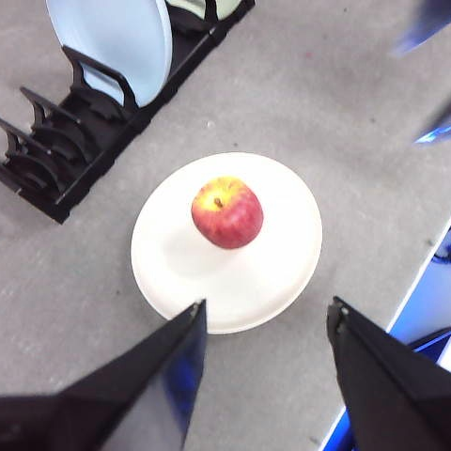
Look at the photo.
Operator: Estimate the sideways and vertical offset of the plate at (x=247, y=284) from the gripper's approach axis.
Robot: Left by 2.2 cm, down by 14.1 cm.
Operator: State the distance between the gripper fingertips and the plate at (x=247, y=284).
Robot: Approx. 31.6 cm.
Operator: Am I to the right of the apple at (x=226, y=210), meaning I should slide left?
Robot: Yes.
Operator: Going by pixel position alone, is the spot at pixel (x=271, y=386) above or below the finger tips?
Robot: Below.
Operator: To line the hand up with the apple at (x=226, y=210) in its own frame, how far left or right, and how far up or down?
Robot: Left by 3.9 cm, down by 5.6 cm.
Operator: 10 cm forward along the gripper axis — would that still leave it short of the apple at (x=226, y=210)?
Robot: Yes.
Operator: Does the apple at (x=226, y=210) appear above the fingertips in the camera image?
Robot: Yes.
